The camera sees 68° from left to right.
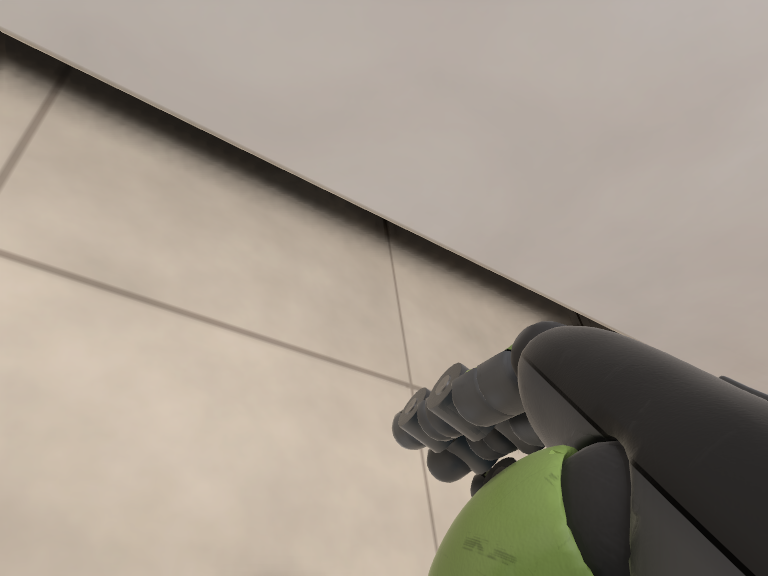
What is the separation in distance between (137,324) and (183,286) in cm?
6.2

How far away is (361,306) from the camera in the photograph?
2.053 feet

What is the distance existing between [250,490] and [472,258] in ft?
1.44

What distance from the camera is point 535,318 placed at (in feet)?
2.82

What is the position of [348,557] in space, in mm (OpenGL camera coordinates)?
(-27, -202, -427)

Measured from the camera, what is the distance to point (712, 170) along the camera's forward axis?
2.230ft

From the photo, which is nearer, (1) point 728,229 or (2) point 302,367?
(2) point 302,367

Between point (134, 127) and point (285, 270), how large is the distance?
0.21 metres

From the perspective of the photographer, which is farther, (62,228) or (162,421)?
(62,228)

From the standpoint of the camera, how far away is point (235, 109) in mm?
564

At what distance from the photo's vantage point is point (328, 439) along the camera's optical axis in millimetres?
485

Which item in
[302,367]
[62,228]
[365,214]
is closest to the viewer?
[62,228]

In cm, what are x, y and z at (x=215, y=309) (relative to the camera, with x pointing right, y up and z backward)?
(-14.8, -1.9, -50.0)

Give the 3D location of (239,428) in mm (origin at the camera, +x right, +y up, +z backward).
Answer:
(-112, -108, -440)

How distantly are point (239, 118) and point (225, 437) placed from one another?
318 millimetres

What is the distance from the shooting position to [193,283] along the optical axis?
503 millimetres

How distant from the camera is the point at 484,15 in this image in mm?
521

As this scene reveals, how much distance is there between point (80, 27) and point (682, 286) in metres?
0.81

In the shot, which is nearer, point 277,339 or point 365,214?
point 277,339

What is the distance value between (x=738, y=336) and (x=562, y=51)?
0.64 meters

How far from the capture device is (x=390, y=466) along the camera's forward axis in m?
0.51

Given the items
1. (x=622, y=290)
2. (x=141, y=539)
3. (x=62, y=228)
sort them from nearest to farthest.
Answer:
(x=141, y=539)
(x=62, y=228)
(x=622, y=290)

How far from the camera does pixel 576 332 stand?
121 millimetres
